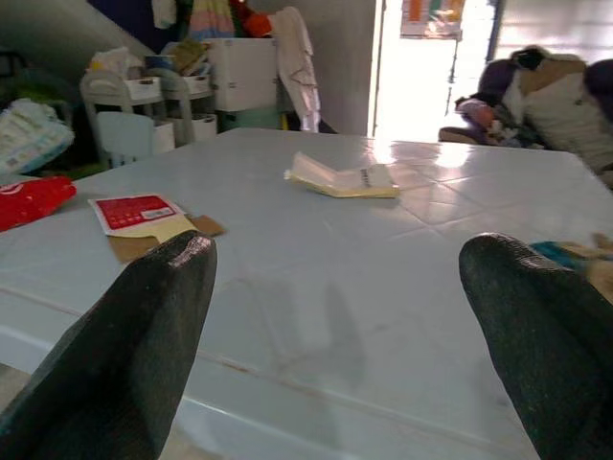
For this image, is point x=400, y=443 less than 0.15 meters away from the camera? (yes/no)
no
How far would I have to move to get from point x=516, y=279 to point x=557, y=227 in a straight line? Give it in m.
approximately 0.456 meters
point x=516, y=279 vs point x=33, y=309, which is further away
point x=33, y=309
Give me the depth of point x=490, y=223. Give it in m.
approximately 0.469 meters
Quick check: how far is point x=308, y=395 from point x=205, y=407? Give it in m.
approximately 0.062 meters
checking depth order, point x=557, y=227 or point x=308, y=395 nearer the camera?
point x=308, y=395
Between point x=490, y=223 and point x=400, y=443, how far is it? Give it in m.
approximately 0.333 meters
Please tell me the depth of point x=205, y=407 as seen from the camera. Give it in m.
approximately 0.233 meters
